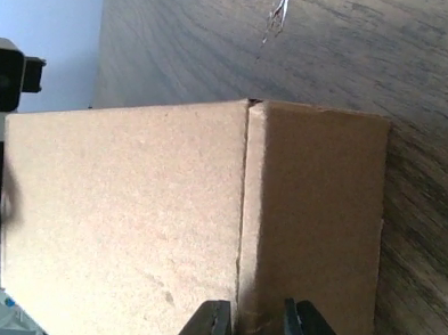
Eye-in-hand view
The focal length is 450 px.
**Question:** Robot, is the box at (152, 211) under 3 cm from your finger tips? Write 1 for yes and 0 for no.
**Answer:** 0

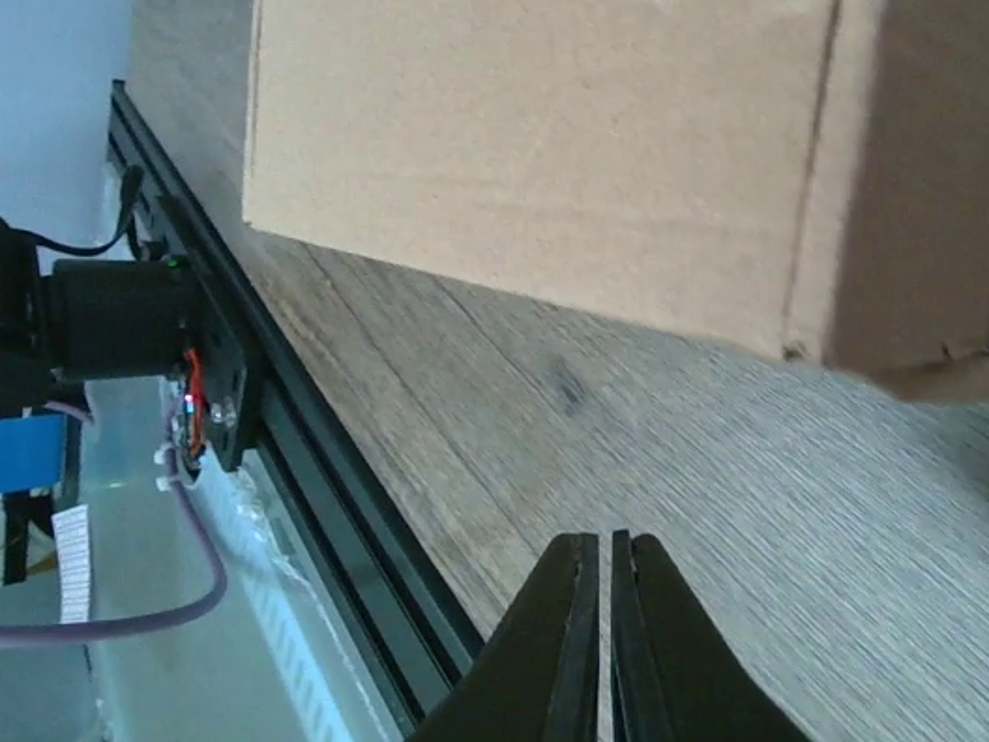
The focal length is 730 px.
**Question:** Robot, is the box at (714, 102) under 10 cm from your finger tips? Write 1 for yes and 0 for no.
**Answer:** 1

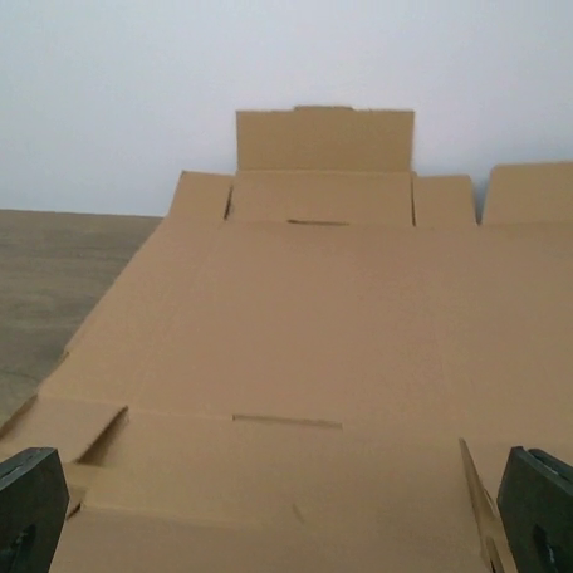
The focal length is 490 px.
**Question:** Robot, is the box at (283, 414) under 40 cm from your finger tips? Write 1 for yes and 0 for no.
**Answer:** 1

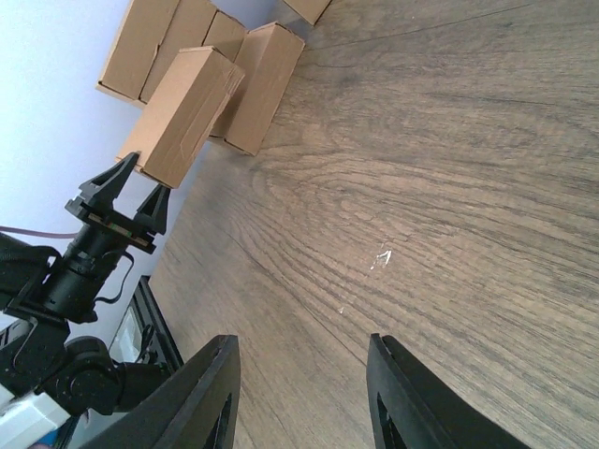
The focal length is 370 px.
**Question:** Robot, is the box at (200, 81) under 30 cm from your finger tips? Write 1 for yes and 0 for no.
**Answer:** 0

